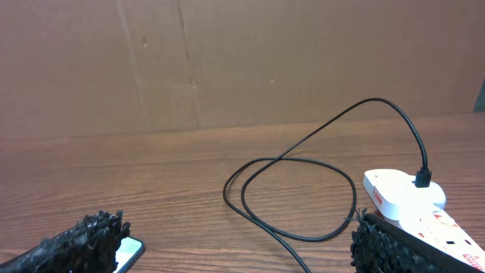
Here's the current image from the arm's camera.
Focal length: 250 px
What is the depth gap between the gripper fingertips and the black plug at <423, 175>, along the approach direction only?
15.9 cm
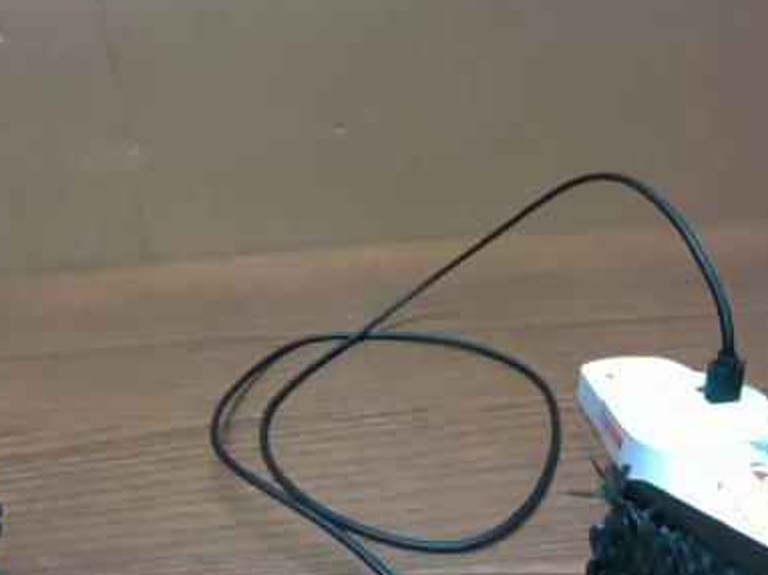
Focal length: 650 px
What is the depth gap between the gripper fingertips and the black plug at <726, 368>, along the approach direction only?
16.8 cm
